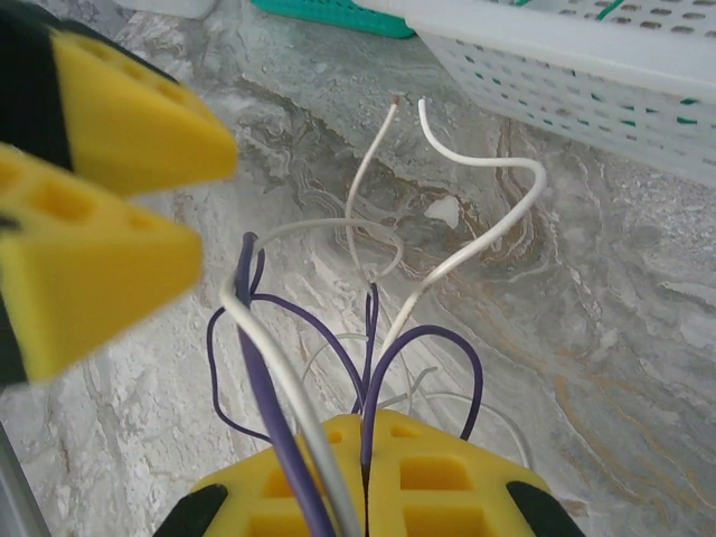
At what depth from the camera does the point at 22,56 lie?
128 mm

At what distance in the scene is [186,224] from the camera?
0.331 m

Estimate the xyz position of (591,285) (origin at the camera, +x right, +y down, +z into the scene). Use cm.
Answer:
(10.5, 0.8, 19.8)

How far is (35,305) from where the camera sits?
0.245 feet

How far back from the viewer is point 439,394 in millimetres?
205

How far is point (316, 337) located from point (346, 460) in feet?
0.579

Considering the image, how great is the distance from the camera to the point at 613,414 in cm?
17.4

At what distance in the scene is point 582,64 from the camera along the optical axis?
12.6cm

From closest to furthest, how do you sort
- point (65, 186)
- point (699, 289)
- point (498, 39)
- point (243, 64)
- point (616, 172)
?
point (65, 186)
point (498, 39)
point (699, 289)
point (616, 172)
point (243, 64)

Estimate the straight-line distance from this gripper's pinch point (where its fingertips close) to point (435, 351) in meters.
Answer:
0.127

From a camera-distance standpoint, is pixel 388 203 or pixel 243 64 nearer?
pixel 388 203

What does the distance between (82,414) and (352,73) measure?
0.308 meters

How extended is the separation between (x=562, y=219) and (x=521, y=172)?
0.036 metres

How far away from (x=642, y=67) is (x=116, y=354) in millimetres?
329

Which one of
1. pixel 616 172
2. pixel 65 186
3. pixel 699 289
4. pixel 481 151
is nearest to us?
pixel 65 186

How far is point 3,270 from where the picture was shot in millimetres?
69

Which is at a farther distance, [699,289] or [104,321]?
[699,289]

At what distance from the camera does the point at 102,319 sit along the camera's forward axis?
0.284 feet

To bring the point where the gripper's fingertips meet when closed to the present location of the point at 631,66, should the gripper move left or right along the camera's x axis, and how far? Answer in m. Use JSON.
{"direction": "right", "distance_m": 0.073}

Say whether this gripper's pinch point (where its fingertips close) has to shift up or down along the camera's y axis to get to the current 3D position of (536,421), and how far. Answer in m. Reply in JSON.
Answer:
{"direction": "down", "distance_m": 0.029}

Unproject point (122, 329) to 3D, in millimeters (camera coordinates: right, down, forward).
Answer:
(-50, 13, 91)

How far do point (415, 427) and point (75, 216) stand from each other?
7.9 centimetres

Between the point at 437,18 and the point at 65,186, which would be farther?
the point at 437,18

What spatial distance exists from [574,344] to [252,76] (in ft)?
1.088

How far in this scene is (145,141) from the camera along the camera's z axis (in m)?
0.147

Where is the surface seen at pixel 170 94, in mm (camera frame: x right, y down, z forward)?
(-65, -60, 150)

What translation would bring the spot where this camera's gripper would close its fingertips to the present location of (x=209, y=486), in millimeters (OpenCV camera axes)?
(-23, -4, -30)
